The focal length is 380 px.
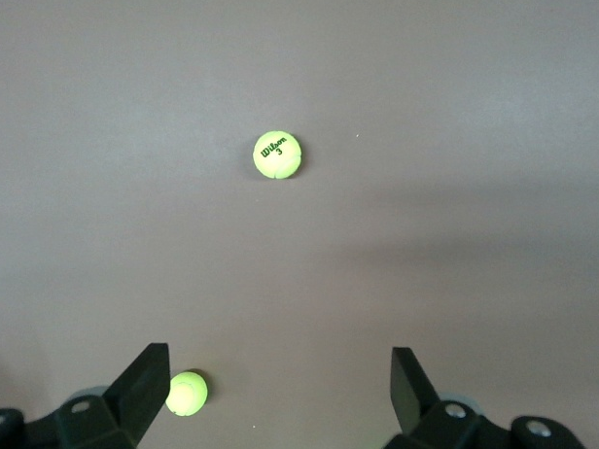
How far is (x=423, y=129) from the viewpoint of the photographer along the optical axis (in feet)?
1.854

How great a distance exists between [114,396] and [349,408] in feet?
2.017

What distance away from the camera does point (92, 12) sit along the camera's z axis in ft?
1.832

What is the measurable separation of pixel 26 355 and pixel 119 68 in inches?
20.39

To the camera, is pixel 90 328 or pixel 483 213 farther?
pixel 90 328

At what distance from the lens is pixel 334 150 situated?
22.71 inches

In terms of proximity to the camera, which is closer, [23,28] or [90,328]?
[23,28]

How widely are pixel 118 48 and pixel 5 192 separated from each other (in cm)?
30.0

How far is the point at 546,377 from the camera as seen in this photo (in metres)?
0.625

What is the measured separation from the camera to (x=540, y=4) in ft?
1.733

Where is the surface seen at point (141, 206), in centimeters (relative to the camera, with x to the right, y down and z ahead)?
(-25.3, -2.9, 60.6)

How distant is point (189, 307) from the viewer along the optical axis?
632 mm

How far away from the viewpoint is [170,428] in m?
0.676

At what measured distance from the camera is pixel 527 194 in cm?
57.5

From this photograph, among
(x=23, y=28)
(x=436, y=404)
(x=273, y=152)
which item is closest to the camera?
(x=436, y=404)

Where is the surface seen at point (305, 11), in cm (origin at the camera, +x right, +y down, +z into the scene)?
(0.9, -31.0, 54.4)

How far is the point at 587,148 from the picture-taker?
0.559 metres

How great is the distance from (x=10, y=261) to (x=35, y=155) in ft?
0.619

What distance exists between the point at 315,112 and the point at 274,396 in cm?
48.1

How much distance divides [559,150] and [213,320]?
23.96 inches

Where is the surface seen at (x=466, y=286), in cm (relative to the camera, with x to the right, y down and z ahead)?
(27.0, 10.0, 60.4)

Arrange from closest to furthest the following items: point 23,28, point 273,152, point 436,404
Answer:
point 436,404 < point 273,152 < point 23,28

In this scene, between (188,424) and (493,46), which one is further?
(188,424)
